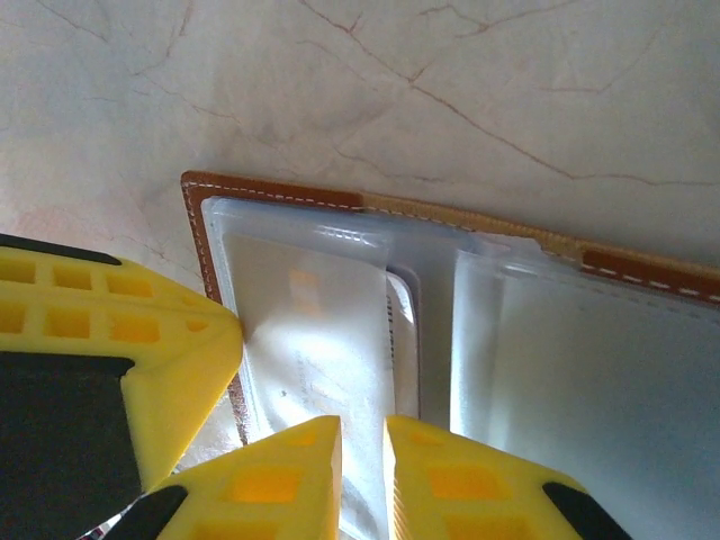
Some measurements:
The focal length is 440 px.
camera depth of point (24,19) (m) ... 0.143
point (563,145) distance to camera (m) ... 0.064
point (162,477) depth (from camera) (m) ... 0.096
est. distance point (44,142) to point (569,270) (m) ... 0.197
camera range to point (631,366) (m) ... 0.071
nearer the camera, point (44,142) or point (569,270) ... point (569,270)
